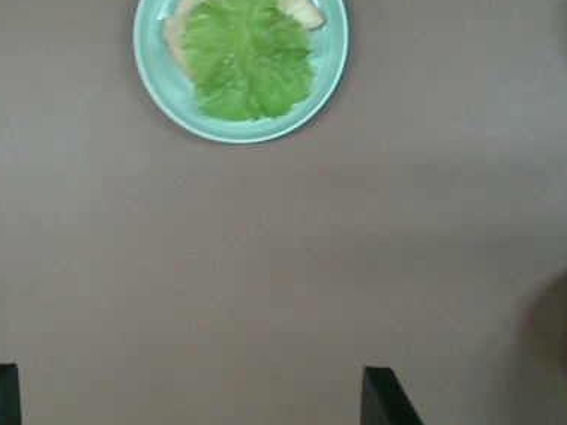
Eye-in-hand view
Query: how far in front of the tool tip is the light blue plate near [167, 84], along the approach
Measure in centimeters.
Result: About 40.3 cm along the axis.
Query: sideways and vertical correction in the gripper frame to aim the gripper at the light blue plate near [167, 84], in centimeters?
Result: It's 4.7 cm left and 12.0 cm up in the gripper's frame.
